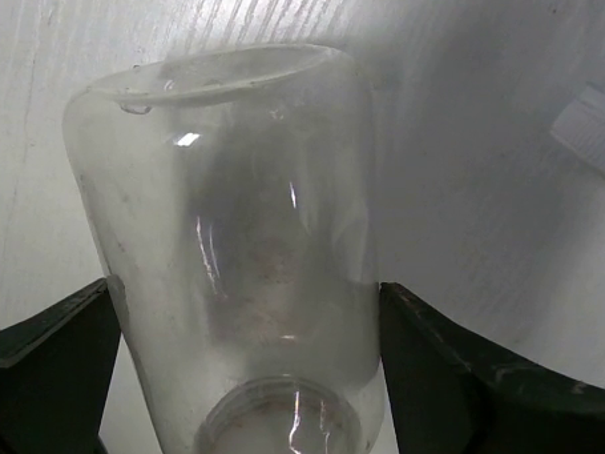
Question: What's the distance to the uncapped bottle at [232, 257] from the camera position?
[a] 0.482 m
[b] 0.270 m
[c] 0.862 m
[d] 0.151 m
Answer: [d] 0.151 m

Question: What's the distance to the point at [63, 128] from the camera position?
[a] 0.278 m
[b] 0.453 m
[c] 0.105 m
[d] 0.171 m
Answer: [d] 0.171 m

Question: What's the distance to the point at [396, 29] from the camera position?
[a] 0.147 m
[b] 0.278 m
Answer: [a] 0.147 m

Question: What's the distance to the point at [454, 173] from the camera position?
[a] 0.162 m
[b] 0.093 m
Answer: [a] 0.162 m

Question: What's the distance to the point at [358, 197] from the camera position?
[a] 0.277 m
[b] 0.167 m
[c] 0.101 m
Answer: [b] 0.167 m

Question: What's the distance to the point at [509, 317] from the camera position?
[a] 0.087 m
[b] 0.374 m
[c] 0.775 m
[d] 0.181 m
Answer: [d] 0.181 m

